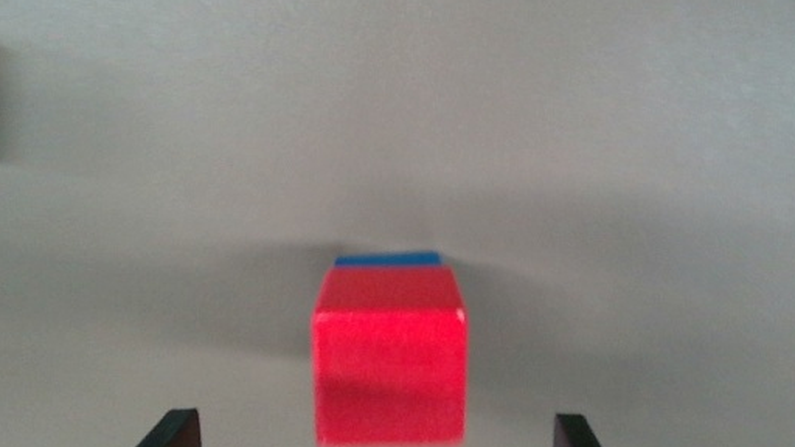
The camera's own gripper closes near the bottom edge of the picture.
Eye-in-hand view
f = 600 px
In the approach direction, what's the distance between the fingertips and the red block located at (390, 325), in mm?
43
